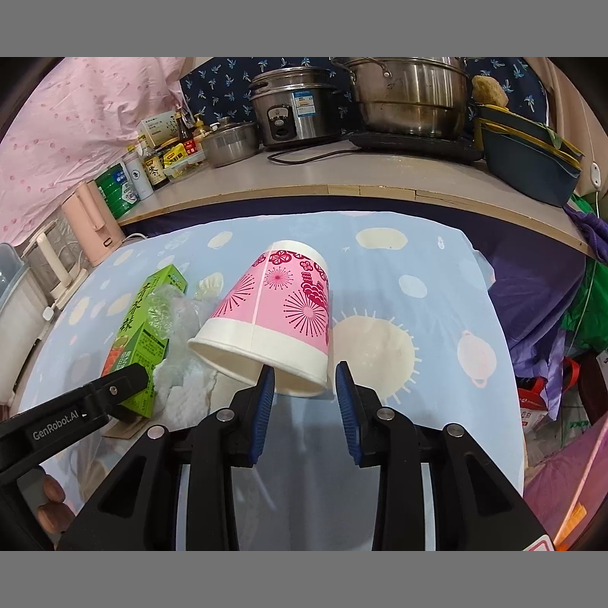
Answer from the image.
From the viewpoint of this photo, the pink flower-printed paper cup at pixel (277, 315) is 0.116 m away.
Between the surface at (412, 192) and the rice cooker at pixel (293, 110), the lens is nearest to the surface at (412, 192).
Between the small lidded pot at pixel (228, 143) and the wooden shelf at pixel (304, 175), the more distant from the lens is the small lidded pot.
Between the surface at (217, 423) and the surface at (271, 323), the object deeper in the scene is the surface at (271, 323).
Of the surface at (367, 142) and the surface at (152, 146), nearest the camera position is the surface at (367, 142).
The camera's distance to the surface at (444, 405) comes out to 0.115 m.
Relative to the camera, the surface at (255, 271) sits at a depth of 0.138 m.
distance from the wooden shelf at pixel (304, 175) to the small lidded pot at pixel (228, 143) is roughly 0.398 m
